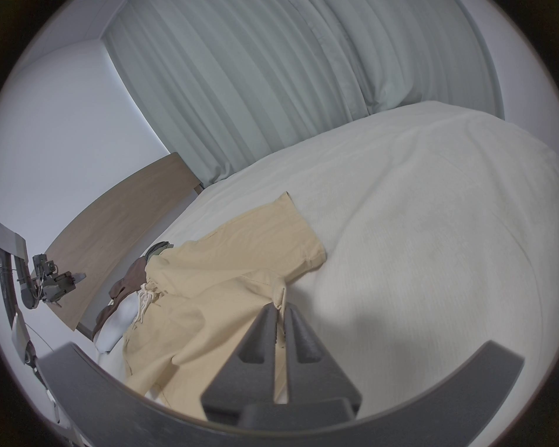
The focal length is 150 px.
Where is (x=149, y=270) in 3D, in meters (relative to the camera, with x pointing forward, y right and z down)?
(0.249, -0.271, 0.098)

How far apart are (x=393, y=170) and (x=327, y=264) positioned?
22.1 centimetres

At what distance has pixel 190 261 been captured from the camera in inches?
11.26

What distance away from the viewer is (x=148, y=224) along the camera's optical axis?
866mm

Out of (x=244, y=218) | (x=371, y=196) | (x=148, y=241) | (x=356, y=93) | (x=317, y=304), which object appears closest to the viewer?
(x=317, y=304)

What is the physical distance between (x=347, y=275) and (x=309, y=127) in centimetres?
104.7

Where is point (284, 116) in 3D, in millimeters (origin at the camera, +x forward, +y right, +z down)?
(899, 36, -722)

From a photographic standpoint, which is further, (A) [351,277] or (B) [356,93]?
(B) [356,93]

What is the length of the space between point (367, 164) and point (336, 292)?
28.5 centimetres

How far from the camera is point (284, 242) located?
0.200 metres

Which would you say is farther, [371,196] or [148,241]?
[148,241]

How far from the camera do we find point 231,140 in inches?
42.91

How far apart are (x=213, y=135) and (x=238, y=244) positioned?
1160 mm

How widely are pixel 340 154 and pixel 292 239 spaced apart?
353 millimetres

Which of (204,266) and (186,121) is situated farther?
(186,121)

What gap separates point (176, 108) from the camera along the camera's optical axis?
90.2 centimetres

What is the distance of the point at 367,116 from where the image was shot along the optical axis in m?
0.741

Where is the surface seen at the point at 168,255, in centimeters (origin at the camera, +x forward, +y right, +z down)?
(33.8, -28.7, 8.3)

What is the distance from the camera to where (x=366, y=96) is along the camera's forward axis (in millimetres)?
691

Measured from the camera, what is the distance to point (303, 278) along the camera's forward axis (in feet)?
0.531

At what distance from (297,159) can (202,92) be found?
1.003m

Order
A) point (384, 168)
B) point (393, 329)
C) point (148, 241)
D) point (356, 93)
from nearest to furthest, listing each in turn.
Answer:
point (393, 329) < point (384, 168) < point (356, 93) < point (148, 241)

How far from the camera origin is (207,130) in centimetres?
105.0
